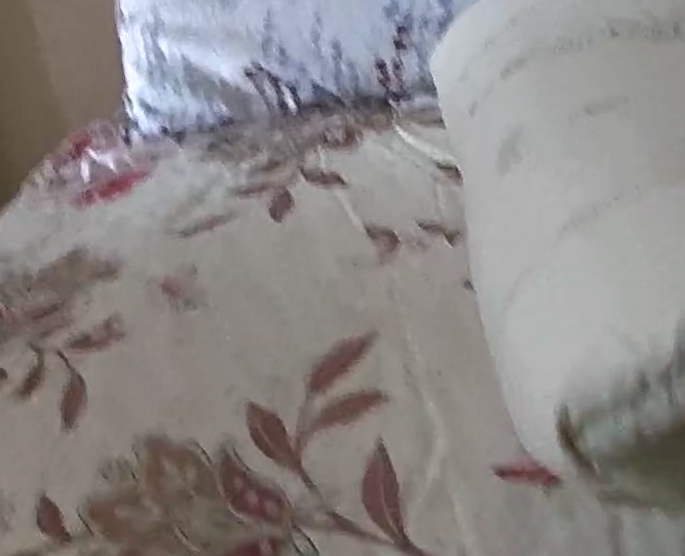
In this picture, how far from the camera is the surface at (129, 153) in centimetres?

47.1

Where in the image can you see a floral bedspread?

(272, 506)

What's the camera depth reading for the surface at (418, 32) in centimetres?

39.0

